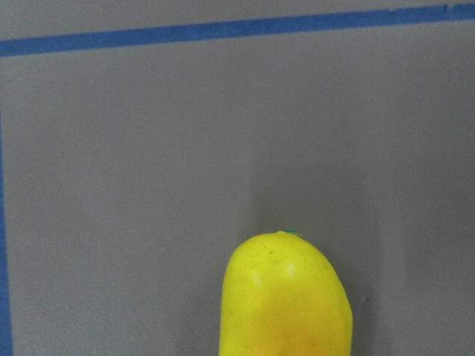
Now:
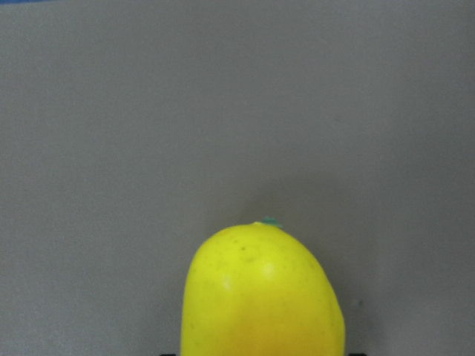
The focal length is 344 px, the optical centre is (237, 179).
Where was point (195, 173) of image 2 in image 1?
[227, 188]
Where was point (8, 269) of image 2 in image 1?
[72, 267]
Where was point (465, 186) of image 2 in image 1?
[457, 200]
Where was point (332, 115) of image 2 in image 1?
[343, 139]
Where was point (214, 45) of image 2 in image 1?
[244, 81]
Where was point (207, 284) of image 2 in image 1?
[243, 280]
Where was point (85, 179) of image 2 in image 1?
[136, 192]
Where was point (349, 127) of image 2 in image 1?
[357, 150]
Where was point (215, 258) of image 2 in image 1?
[249, 259]
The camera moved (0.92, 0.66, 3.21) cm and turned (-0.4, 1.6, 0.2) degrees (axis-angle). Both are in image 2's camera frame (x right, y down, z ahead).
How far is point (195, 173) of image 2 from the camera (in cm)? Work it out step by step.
In image 1: (227, 188)
Lens distortion: small
With the camera's turn undone = (227, 188) rotated by (0.4, -1.6, -0.2) degrees = (217, 186)
Shift in x = 217 - 195 = 22 px
Pixels from centre = 217 - 237 = -20 px
Depth = (focal length * move right - pixels from centre * move ahead) / shift = (344 * 0.92 - (-20) * 3.21) / 22 = (316.48 - (-64.2)) / 22 = 380.68 / 22 = 17.3 cm
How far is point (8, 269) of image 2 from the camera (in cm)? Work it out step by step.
In image 1: (72, 267)
Lens distortion: small
With the camera's turn undone = (72, 267) rotated by (0.4, -1.6, -0.2) degrees = (61, 266)
Shift in x = 61 - 8 = 53 px
Pixels from centre = 61 - 237 = -176 px
Depth = (focal length * move right - pixels from centre * move ahead) / shift = (344 * 0.92 - (-176) * 3.21) / 53 = (316.48 - (-564.96)) / 53 = 881.44 / 53 = 16.6 cm
